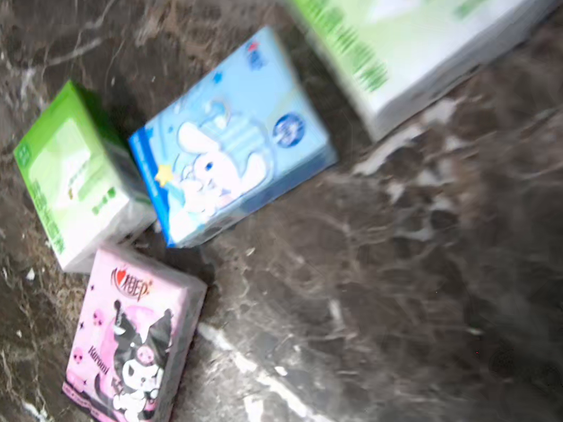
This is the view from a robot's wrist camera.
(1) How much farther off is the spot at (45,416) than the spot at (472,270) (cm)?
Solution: 4.5
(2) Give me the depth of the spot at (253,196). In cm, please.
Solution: 14.0
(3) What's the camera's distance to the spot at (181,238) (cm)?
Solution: 14.3
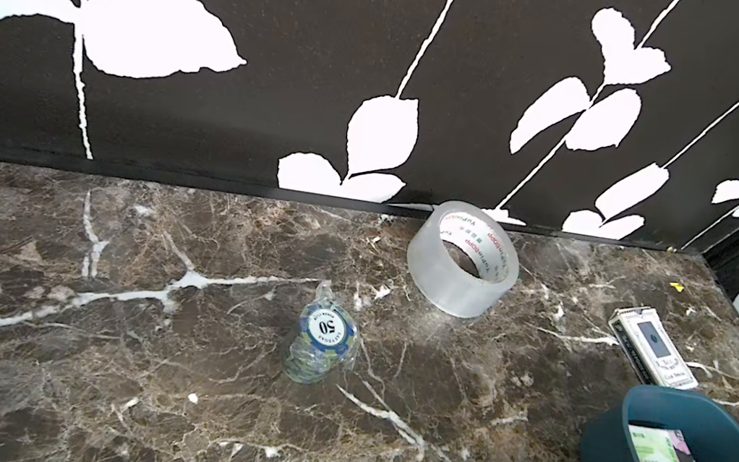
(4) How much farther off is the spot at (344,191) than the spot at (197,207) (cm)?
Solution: 11.0
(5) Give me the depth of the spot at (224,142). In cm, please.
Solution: 43.1
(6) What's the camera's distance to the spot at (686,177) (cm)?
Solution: 62.8
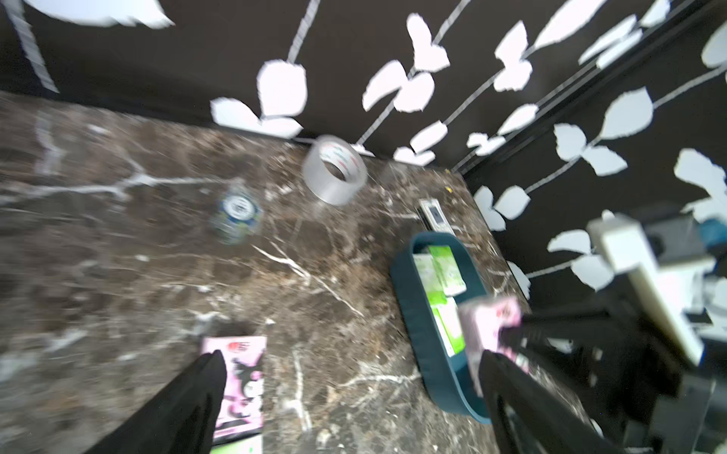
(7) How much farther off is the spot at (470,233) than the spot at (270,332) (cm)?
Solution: 37.4
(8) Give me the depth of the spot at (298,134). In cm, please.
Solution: 46.7
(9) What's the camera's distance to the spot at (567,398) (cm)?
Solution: 54.2
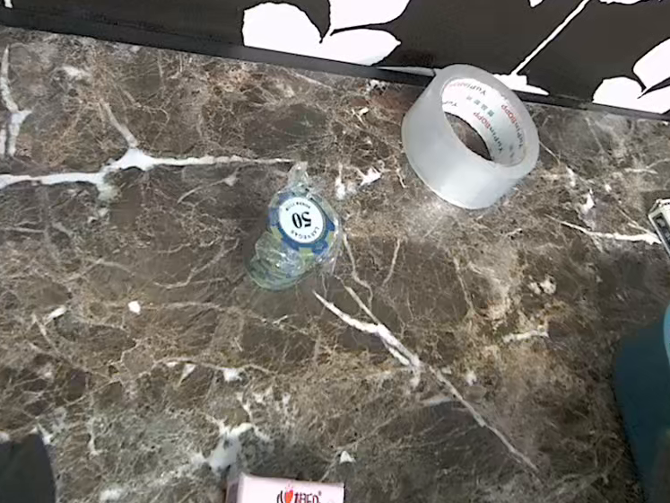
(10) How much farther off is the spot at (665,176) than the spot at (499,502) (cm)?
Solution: 22.1
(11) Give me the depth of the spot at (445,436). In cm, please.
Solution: 38.2
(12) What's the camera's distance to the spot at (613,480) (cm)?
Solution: 42.0
